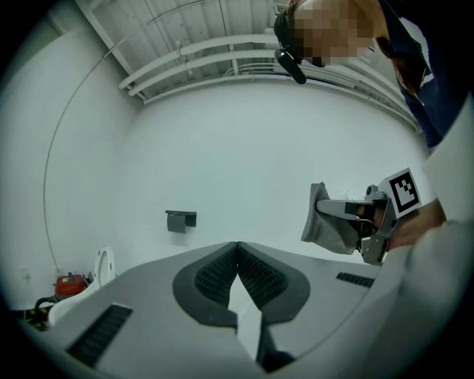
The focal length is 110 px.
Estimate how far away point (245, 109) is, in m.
1.008
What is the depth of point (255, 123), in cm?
94.0
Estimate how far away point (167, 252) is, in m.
0.723
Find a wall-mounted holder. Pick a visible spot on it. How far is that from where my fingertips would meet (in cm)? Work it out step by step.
Where the fingertips would meet: pixel (244, 239), depth ~ 11.0 cm
Wall-mounted holder: pixel (181, 220), depth ~ 65.6 cm
Ahead = object depth - fingertip depth = 65.6 - 11.0 = 54.6 cm
Right of the fingertips ~ -36.5 cm
Down from the fingertips ~ 15.4 cm
Straight-line distance = sqrt(ahead**2 + right**2 + down**2) = sqrt(54.6**2 + (-36.5)**2 + 15.4**2) = 67.5 cm
